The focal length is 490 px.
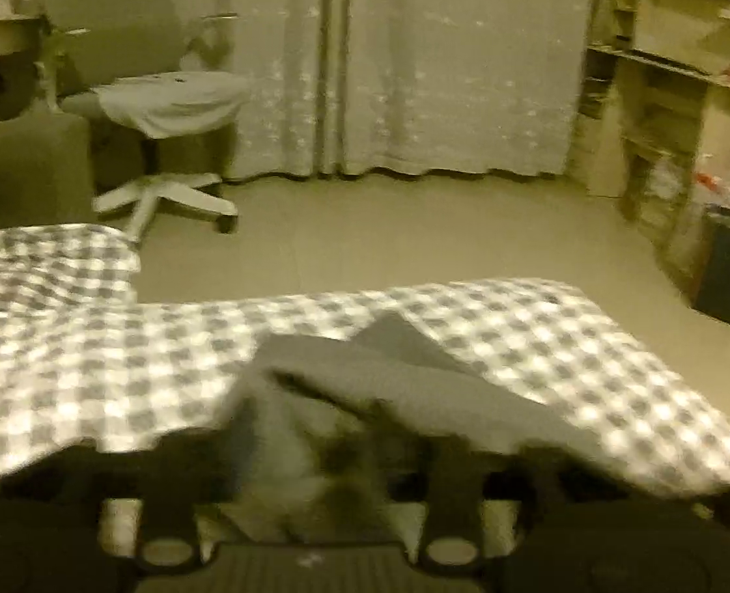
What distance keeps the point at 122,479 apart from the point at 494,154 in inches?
83.38

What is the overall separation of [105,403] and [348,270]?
103.6 cm

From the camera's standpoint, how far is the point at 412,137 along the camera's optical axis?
6.067ft

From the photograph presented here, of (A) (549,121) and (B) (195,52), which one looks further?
(A) (549,121)

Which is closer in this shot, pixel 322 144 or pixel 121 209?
pixel 121 209

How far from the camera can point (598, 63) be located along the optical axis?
188.4cm

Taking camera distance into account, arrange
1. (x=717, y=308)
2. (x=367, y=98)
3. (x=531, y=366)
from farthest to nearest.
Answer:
1. (x=367, y=98)
2. (x=717, y=308)
3. (x=531, y=366)

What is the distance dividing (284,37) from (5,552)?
5.853ft

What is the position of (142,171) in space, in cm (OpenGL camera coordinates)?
(-71.2, 40.8, -142.5)

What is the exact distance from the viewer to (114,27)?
1175 mm

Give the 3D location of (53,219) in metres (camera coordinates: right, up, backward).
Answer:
(-0.358, 0.091, -0.478)

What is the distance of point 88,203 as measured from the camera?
53.5cm

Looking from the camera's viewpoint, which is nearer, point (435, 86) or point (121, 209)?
point (121, 209)

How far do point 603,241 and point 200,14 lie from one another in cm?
164.4

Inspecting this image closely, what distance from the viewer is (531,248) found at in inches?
59.78

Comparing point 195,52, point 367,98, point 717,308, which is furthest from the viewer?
point 367,98

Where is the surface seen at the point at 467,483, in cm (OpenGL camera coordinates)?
(1.9, -3.3, -8.1)

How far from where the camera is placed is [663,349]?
1089 mm

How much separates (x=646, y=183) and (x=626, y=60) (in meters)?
0.57

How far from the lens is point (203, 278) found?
47.17 inches

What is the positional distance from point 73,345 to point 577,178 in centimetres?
223.0

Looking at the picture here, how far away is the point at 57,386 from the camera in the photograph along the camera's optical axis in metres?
0.28

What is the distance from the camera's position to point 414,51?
5.504 ft
